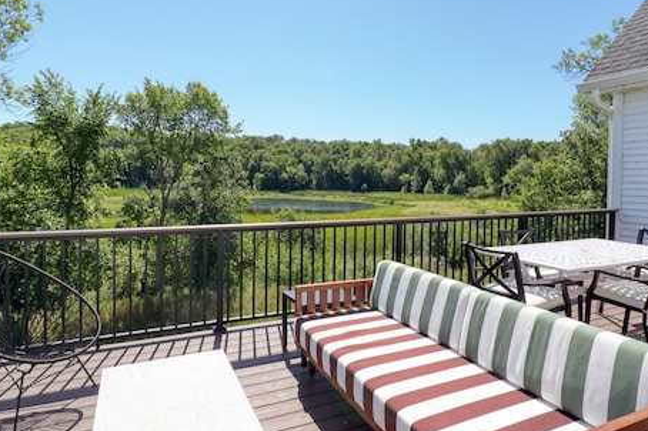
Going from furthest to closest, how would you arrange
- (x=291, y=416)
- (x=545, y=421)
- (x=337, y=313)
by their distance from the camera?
(x=337, y=313) → (x=291, y=416) → (x=545, y=421)

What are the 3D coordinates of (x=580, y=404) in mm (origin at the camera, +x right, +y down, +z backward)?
(988, 725, -1639)

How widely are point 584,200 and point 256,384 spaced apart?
14.5 meters

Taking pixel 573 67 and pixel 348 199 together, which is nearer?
pixel 573 67

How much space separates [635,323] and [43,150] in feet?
50.7

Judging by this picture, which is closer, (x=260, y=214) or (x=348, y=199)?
(x=260, y=214)

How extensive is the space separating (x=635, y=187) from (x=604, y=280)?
8.95 ft

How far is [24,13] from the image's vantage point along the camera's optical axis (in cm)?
1278

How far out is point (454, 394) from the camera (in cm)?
186

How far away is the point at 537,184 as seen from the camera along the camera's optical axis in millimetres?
17417

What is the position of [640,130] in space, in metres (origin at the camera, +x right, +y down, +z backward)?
(4.35, -1.17, -5.59)

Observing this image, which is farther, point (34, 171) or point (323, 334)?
point (34, 171)

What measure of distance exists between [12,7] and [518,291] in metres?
15.5

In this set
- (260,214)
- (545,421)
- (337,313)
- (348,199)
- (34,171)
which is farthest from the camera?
(348,199)

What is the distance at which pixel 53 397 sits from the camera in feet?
9.39

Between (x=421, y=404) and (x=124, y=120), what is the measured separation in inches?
741

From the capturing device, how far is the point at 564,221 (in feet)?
19.5

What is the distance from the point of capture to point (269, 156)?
32859 mm

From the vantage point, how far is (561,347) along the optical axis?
1.76 metres

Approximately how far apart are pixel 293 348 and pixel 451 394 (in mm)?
1858

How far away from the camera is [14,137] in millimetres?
13666

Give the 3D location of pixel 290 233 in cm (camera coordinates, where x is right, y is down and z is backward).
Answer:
(-31, 16, -412)

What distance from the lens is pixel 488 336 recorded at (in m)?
2.12
